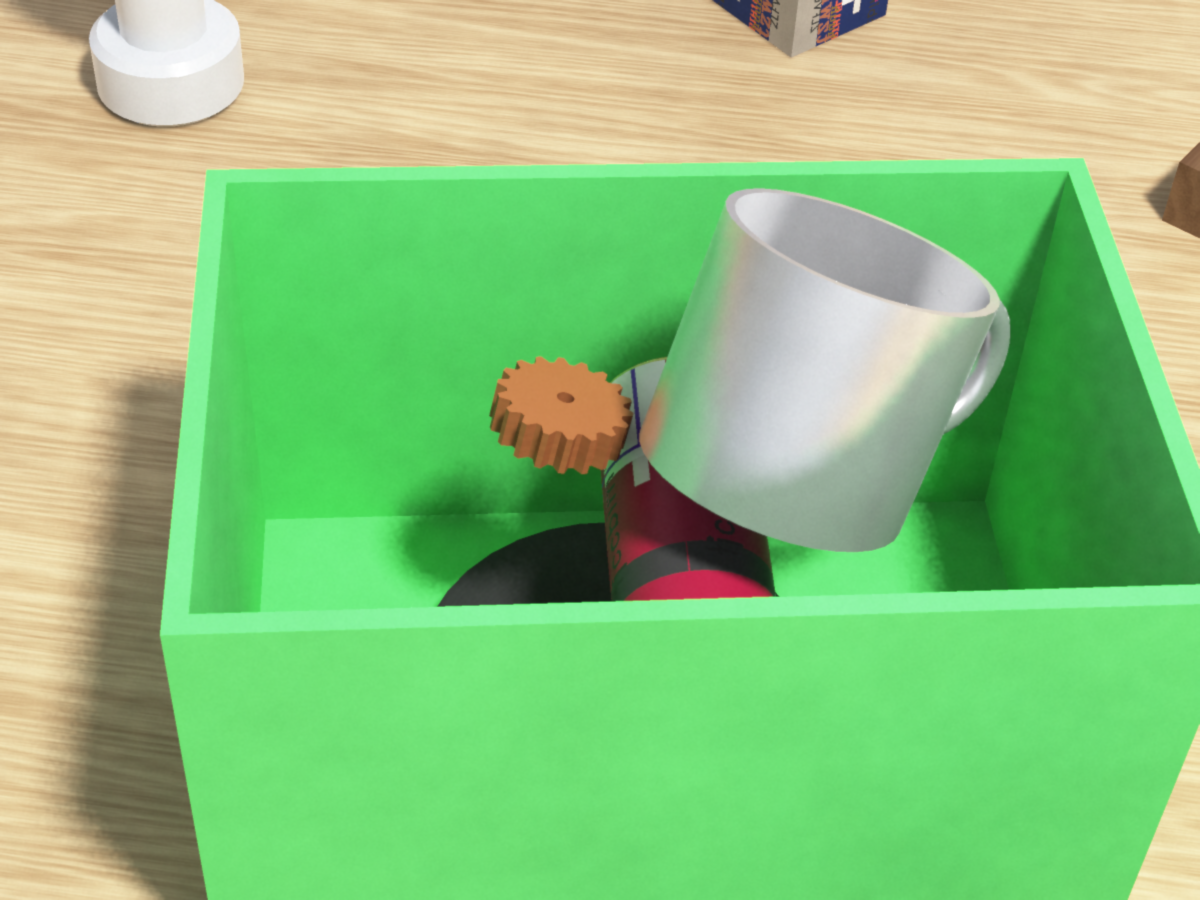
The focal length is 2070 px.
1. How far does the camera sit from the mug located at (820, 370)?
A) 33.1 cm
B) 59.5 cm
B
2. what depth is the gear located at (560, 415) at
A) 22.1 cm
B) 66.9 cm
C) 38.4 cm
B
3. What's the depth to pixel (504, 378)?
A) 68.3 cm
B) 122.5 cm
A
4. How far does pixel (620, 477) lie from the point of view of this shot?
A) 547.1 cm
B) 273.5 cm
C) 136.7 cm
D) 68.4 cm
D
